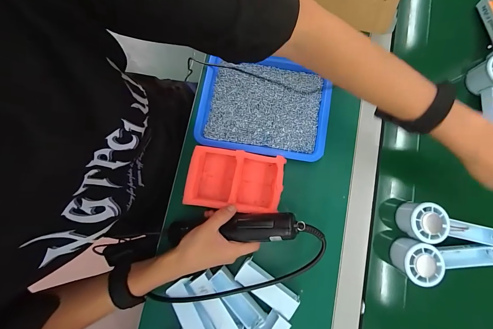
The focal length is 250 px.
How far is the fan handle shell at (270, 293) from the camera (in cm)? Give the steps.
Endpoints: (240, 267), (295, 310)
True size ≈ 10.7 cm
Apparent size = √((295 - 240)² + (310 - 267)²) = 70 px
Distance from the camera = focal length · true size / apparent size = 250 · 10.7 / 70 = 38.2 cm
